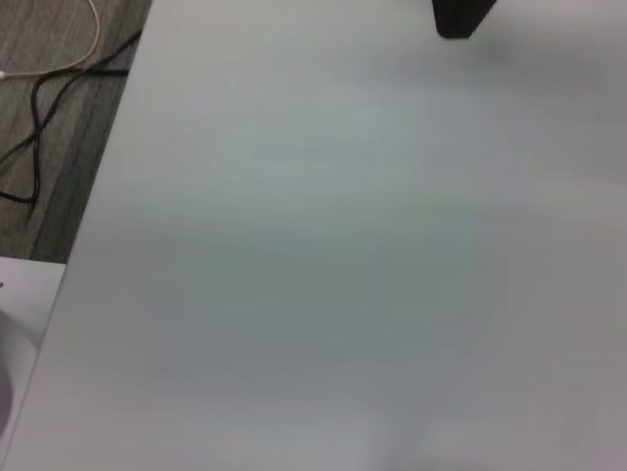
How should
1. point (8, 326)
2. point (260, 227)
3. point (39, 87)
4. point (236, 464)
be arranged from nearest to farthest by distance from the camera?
1. point (236, 464)
2. point (260, 227)
3. point (8, 326)
4. point (39, 87)

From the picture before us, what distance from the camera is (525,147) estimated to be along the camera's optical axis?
0.249m

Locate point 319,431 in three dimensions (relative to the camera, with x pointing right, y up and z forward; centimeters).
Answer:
(0.2, -6.4, 21.2)

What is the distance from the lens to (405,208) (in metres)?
0.243

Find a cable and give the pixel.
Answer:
(43, 72)

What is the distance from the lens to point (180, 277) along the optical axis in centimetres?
23.9

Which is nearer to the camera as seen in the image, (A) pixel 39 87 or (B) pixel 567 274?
(B) pixel 567 274

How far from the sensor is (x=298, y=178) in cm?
25.2

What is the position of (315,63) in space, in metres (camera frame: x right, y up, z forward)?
(0.001, 0.073, 0.274)

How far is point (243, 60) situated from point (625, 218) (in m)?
0.164

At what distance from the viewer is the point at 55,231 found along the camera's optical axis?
0.998 metres

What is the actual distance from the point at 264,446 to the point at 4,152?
998 mm

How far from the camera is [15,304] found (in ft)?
2.536

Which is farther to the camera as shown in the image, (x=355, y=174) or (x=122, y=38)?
(x=122, y=38)

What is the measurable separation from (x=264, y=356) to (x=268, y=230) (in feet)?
0.157

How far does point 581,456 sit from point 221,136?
173mm

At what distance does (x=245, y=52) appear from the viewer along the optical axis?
28.0cm

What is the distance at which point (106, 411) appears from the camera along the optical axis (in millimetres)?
221
